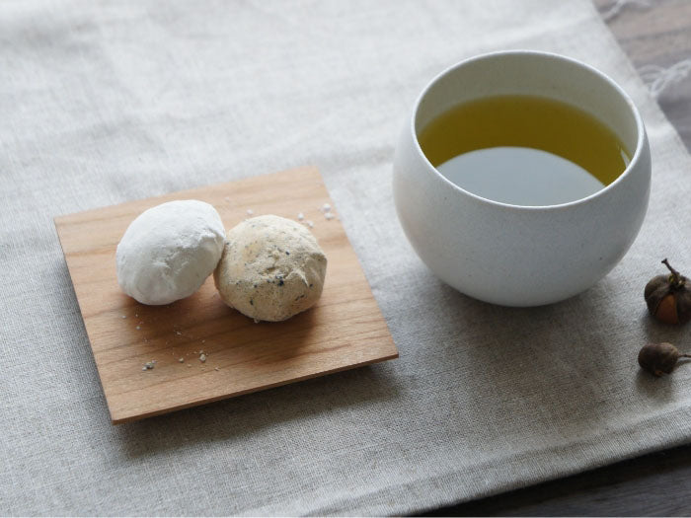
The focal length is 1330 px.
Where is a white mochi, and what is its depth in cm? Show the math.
Position in the image: (170, 251)
Endpoints: (123, 291), (215, 211)
Size in pixels = sqrt((215 - 123)**2 + (291 - 211)**2) = 122 px
Actual size ~ 4.2 cm
Depth = focal length * actual size / size in pixels = 1330 * 4.2 / 122 = 45.8 cm
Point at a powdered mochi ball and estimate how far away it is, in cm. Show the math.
Position in the image: (270, 268)
Endpoints: (213, 272), (326, 264)
Size in pixels = sqrt((326 - 213)**2 + (272 - 264)**2) = 113 px
Actual size ~ 3.9 cm
Depth = focal length * actual size / size in pixels = 1330 * 3.9 / 113 = 45.9 cm
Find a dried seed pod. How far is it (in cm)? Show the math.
Position in the image: (669, 297)
Endpoints: (662, 261), (675, 323)
Size in pixels = sqrt((675 - 662)**2 + (323 - 261)**2) = 63 px
Actual size ~ 2.3 cm
Depth = focal length * actual size / size in pixels = 1330 * 2.3 / 63 = 48.6 cm
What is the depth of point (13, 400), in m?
0.46
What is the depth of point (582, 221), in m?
0.44
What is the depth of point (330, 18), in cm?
60.6
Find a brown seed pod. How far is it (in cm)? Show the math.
Position in the image: (659, 358)
Endpoints: (639, 360), (690, 355)
Size in pixels = sqrt((690 - 639)**2 + (360 - 355)**2) = 51 px
Actual size ~ 1.8 cm
Depth = focal length * actual size / size in pixels = 1330 * 1.8 / 51 = 46.9 cm
